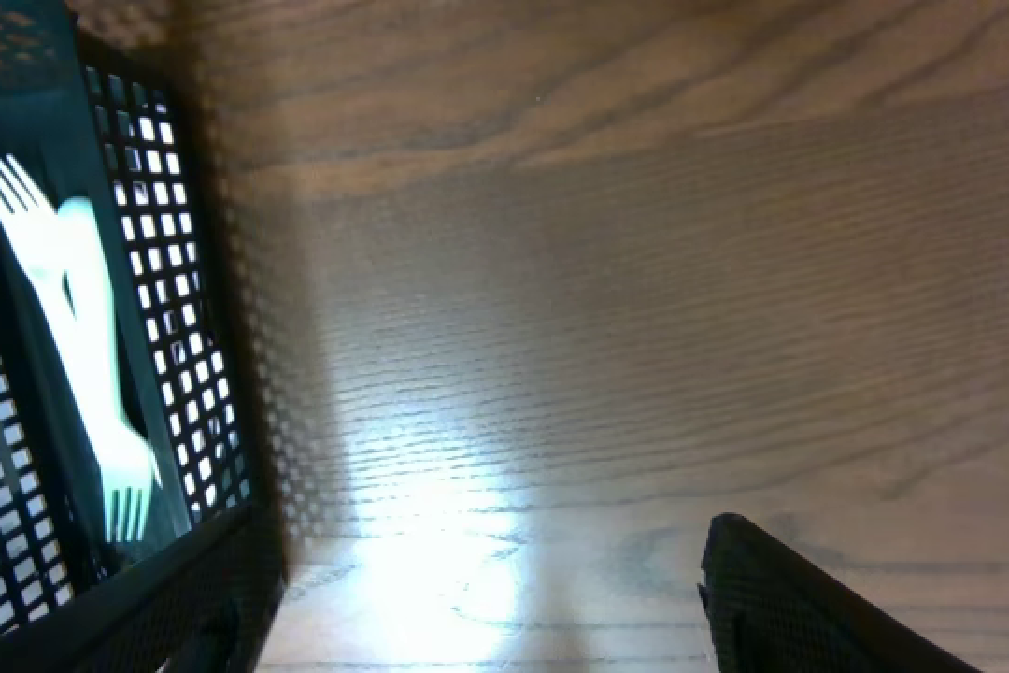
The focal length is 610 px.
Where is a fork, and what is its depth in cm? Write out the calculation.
Position in the image: (53, 236)
Edge pixels: (27, 173), (148, 511)
Size in pixels = sqrt((148 - 27)**2 + (511 - 173)**2) = 359 px
Actual size ~ 16.6 cm
Depth = focal length * actual size / size in pixels = 610 * 16.6 / 359 = 28.2 cm
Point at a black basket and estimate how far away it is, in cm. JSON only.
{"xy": [12, 86], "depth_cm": 25.6}
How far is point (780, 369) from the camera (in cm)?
27.6
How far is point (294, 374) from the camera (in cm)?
29.4
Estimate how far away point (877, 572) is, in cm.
29.5
